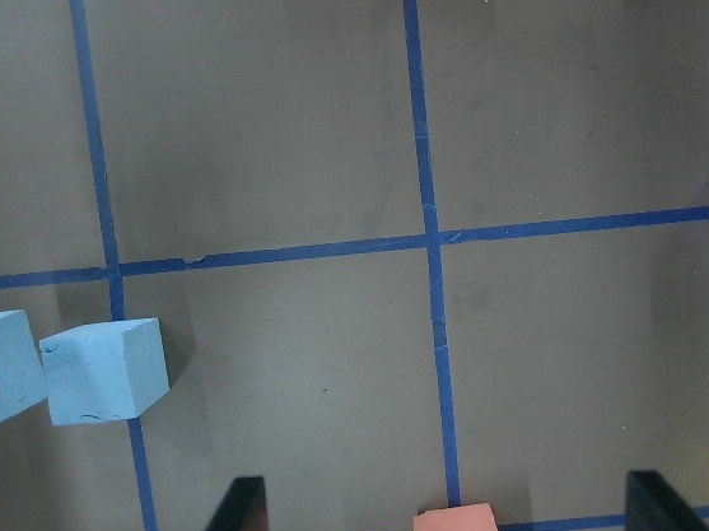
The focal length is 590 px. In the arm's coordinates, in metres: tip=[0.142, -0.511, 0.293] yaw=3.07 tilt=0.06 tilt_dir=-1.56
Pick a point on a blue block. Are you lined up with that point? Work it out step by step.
Blue block: at (106, 369)
Going straight down, the gripper lands at: (417, 329)
Error right in the picture ≈ -0.210 m
Error up in the picture ≈ -0.014 m
Picture right, in the arm's axes = (cos(yaw), sin(yaw)) = (cos(3.07), sin(3.07)) = (-0.997, 0.072)
Picture up, in the arm's axes = (-sin(yaw), cos(yaw)) = (-0.072, -0.997)
Move = error right × picture right + error up × picture up = -0.210 × (-0.997, 0.072) + (-0.014) × (-0.072, -0.997) = (0.210, -0.001) m
Goal = tip + move = (0.142, -0.511) + (0.210, -0.001) = (0.352, -0.512) m
Distance to move = √(0.210² + (-0.001)²) = 0.210 m
Lined up (within 0.02 m)? 0.210 ≥ 0.02, so no
